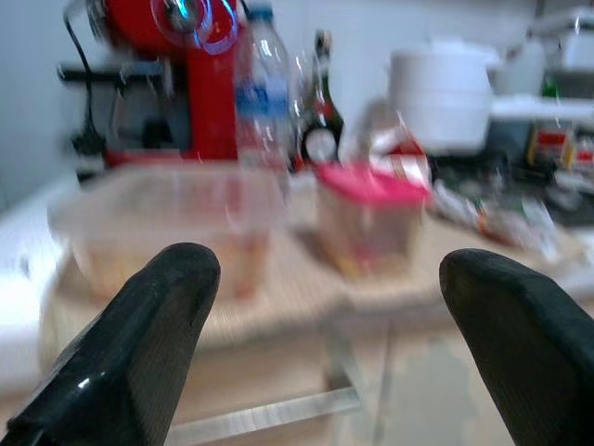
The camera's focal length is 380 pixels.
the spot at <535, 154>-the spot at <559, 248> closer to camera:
The spot at <559, 248>.
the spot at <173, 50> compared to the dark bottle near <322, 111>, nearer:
The spot at <173, 50>.
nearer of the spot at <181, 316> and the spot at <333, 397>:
The spot at <181, 316>.
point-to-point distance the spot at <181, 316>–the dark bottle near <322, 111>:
0.698 metres.
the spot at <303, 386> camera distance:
0.330 metres.
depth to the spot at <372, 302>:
0.301 metres.
